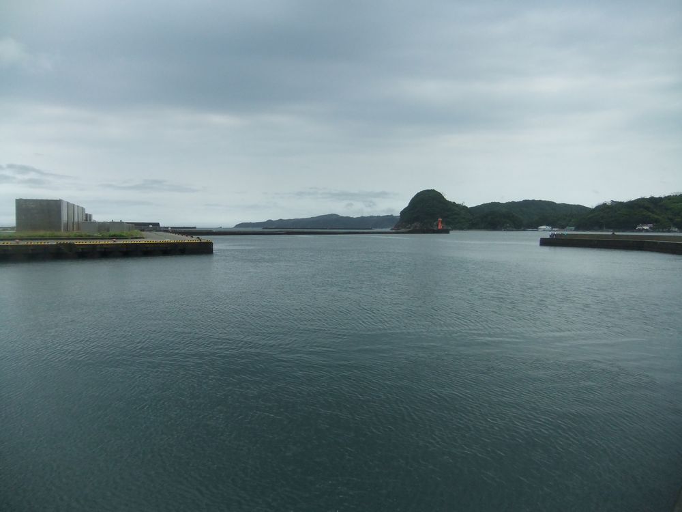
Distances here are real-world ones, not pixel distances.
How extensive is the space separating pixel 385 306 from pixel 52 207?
4660 centimetres

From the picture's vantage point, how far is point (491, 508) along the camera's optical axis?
5.20 meters

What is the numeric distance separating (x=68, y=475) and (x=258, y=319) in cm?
920

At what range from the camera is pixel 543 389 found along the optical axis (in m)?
8.70

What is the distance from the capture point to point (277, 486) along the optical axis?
18.2 feet

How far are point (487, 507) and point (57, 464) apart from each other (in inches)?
236

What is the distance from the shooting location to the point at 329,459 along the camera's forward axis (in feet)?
20.1

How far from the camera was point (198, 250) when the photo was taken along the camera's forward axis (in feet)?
153

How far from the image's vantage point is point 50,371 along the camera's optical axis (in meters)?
9.53

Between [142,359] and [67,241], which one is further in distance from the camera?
[67,241]

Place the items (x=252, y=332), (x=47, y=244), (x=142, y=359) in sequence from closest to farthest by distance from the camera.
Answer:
(x=142, y=359), (x=252, y=332), (x=47, y=244)

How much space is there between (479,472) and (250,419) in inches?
152

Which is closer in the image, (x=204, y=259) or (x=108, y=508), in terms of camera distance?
(x=108, y=508)

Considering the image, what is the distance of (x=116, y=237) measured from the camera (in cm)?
5156

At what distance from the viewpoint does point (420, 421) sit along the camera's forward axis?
7.27 metres

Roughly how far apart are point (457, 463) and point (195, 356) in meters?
7.17

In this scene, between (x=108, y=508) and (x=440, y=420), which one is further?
(x=440, y=420)

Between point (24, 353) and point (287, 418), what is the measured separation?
8101mm

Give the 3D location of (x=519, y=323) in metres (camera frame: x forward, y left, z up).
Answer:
(14.42, -6.23, -2.37)

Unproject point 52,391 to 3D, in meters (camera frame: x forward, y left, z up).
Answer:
(8.41, 5.89, -2.76)

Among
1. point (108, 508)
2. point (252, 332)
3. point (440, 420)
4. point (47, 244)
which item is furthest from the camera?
point (47, 244)

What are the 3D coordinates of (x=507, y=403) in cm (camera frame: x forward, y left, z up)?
(799, -321, -286)

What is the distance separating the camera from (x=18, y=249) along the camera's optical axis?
34.7 meters
